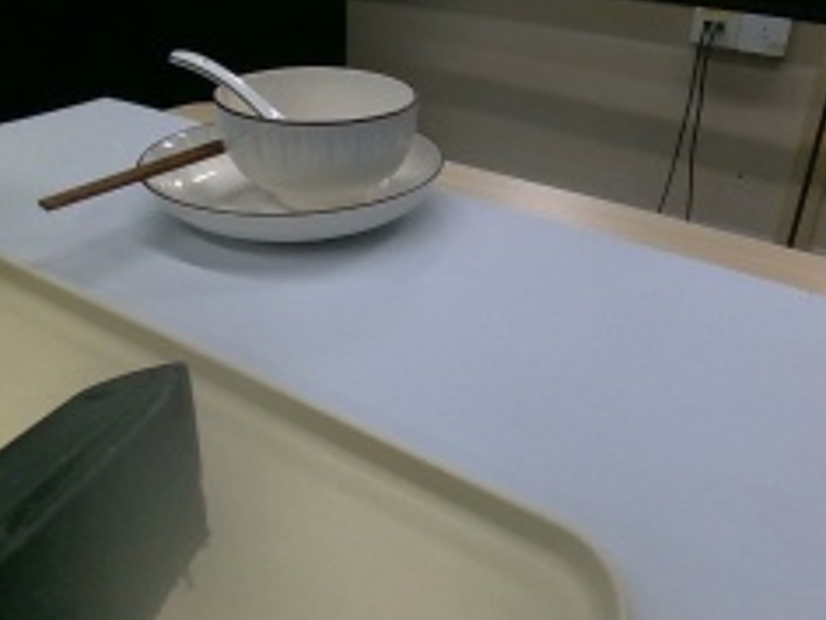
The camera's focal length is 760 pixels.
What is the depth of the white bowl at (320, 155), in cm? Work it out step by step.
Actual size ≈ 9.9 cm
Edge pixels: (225, 138), (411, 138)
Size in the image = 411 − 225 = 186 px
Depth = focal length × actual size ÷ size in the image = 760 × 9.9 ÷ 186 = 40.5 cm
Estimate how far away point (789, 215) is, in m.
1.485
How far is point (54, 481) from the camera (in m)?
0.066
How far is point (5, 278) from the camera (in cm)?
36.2
